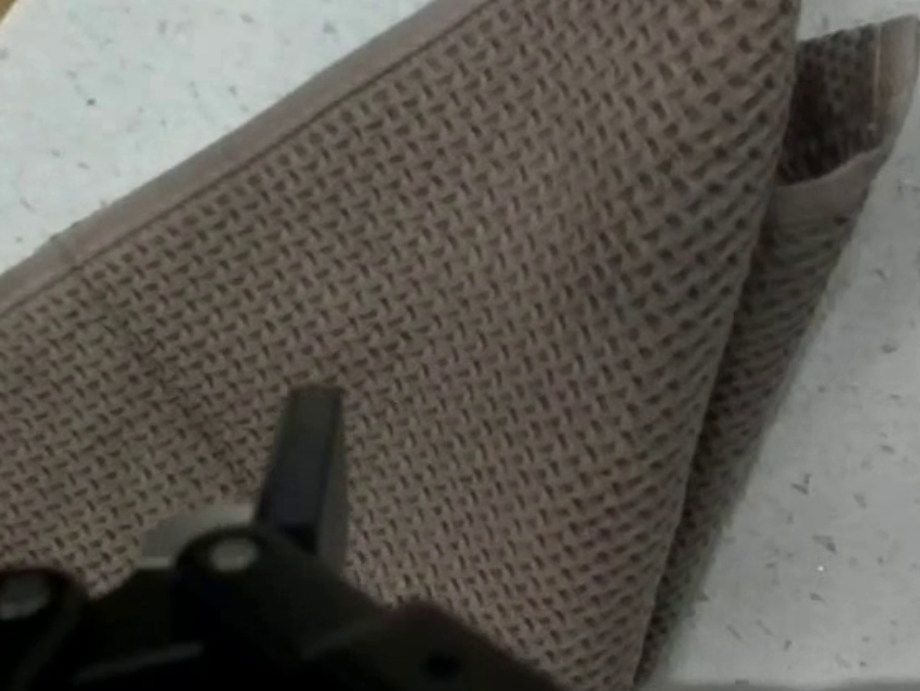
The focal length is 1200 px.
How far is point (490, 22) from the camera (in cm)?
22.4
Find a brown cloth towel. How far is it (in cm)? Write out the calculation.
Pixel: (508, 236)
Edges: (250, 123), (641, 653)
Apparent span = √((641 − 250)² + (653 − 123)²) = 659 px
Actual span ≈ 13.5 cm
Distance = focal length × actual span / apparent span = 1200 × 13.5 / 659 = 24.6 cm
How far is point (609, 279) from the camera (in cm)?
21.2
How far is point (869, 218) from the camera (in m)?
0.23
